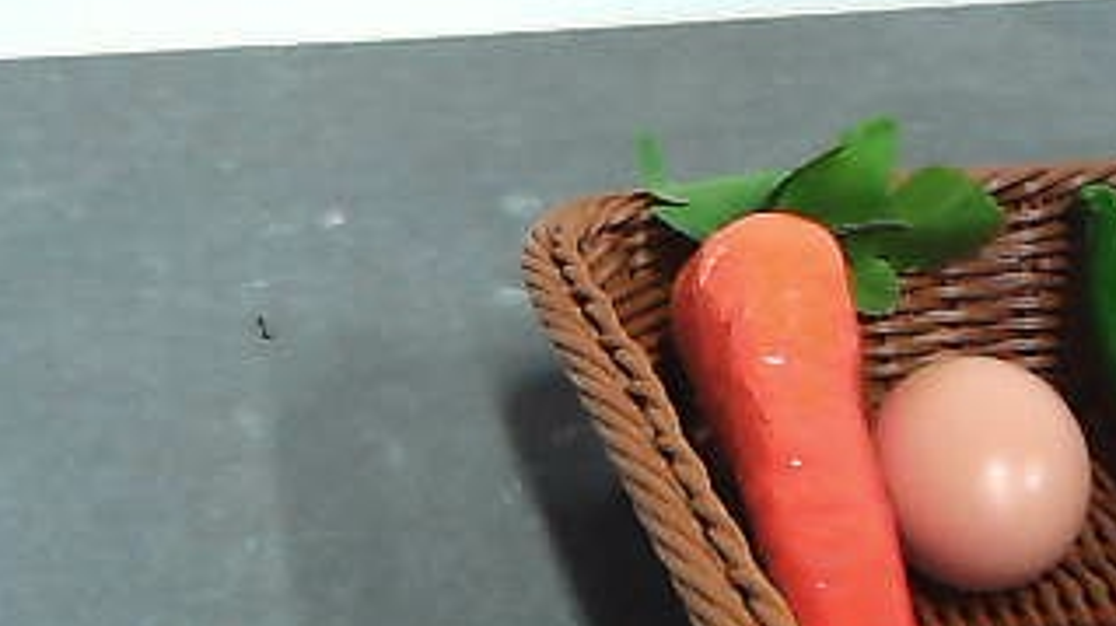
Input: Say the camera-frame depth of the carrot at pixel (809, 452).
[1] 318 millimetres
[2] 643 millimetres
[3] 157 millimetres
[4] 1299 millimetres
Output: 1
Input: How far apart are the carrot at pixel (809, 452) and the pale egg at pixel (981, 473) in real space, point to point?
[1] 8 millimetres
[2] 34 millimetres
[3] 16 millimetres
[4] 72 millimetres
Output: 2
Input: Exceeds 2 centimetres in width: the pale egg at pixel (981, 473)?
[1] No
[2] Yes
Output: 2
